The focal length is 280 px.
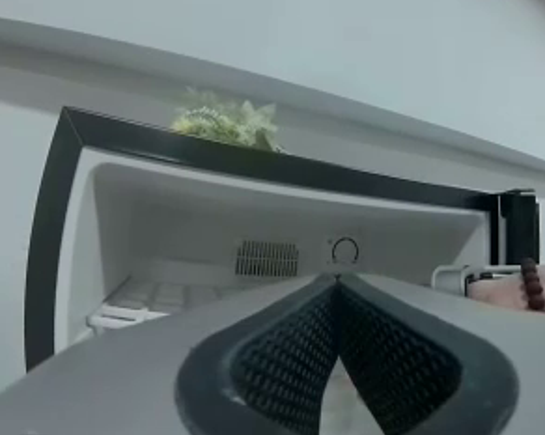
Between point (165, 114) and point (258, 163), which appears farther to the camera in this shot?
point (165, 114)

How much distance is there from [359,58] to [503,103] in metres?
0.668

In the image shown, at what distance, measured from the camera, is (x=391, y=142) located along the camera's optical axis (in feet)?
2.498

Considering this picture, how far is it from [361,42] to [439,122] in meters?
0.336

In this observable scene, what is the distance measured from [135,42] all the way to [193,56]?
129mm

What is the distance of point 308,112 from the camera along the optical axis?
27.65 inches

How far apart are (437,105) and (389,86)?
18.7 cm

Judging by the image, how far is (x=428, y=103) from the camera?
0.681 meters

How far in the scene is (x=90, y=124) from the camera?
0.156 metres

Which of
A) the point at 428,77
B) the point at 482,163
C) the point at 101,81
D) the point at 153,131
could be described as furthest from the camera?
the point at 482,163

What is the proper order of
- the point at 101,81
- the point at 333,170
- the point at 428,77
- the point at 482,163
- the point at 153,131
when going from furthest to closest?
1. the point at 482,163
2. the point at 428,77
3. the point at 101,81
4. the point at 333,170
5. the point at 153,131

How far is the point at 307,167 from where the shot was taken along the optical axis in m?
0.188

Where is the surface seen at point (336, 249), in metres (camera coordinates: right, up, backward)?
(0.098, -0.051, -0.440)

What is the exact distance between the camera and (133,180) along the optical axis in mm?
189

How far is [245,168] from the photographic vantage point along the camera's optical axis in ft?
0.579

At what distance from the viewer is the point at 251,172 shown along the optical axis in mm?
178

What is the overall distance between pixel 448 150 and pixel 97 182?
38.44 inches

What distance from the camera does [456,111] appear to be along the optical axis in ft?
2.331

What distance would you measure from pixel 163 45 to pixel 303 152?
0.411 m

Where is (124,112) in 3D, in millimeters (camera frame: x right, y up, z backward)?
(-350, 219, -607)

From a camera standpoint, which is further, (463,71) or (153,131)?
(463,71)

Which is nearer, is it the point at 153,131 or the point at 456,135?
the point at 153,131

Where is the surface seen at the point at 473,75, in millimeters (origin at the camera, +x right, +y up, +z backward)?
(699, 473, -735)
